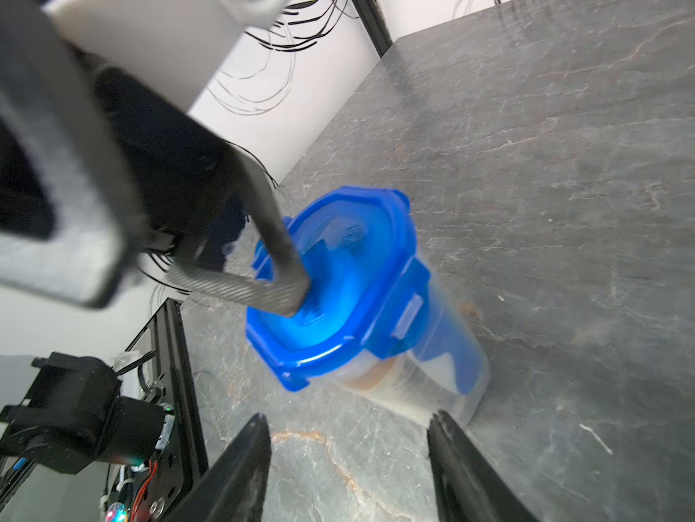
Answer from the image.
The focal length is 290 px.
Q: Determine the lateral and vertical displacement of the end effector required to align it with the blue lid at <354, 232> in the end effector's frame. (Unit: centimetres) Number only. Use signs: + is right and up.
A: [0.1, 4.3]
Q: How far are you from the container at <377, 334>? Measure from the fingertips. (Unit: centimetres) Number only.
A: 2.9
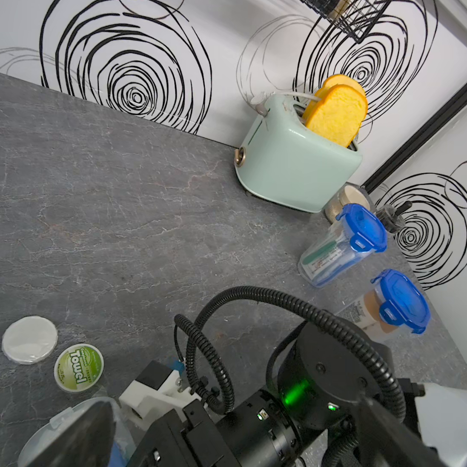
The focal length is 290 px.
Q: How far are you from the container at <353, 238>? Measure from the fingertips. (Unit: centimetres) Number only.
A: 41.0
